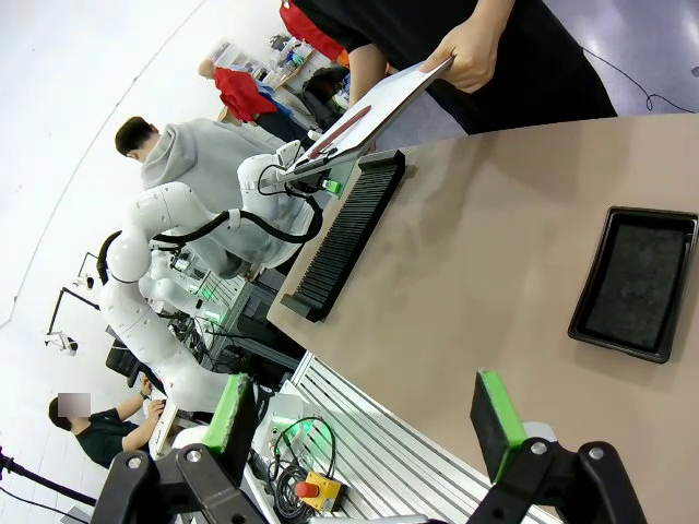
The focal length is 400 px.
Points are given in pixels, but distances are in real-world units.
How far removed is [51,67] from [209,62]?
8.286 feet

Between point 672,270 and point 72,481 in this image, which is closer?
point 672,270

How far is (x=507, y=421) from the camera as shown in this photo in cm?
9.9

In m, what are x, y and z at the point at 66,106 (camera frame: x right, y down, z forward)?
(-3.485, -1.994, 3.604)

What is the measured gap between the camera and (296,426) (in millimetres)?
1011

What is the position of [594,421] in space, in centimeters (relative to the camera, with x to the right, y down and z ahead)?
(28.4, 17.8, 37.1)

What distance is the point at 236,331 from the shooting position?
199.0 cm

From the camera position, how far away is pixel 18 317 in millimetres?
3717

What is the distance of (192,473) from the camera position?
0.086m

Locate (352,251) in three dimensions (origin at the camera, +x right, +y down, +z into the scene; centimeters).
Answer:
(0.3, -4.3, 94.2)

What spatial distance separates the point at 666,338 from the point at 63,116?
17.831 ft

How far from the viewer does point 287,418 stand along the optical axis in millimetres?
1010

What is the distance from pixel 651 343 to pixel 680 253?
0.392 feet

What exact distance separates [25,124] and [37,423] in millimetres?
3681

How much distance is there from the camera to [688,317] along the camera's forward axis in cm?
32.9

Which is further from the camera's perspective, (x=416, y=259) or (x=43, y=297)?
(x=43, y=297)

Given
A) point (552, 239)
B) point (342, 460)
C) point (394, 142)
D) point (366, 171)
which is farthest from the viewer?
point (394, 142)

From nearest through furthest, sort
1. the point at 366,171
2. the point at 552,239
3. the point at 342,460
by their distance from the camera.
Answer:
the point at 552,239, the point at 342,460, the point at 366,171

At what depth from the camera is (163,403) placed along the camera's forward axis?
6.850ft

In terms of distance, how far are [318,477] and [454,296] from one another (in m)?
0.515

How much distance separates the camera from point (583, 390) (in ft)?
1.321

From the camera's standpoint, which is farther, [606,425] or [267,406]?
[267,406]

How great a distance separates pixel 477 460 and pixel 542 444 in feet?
1.469
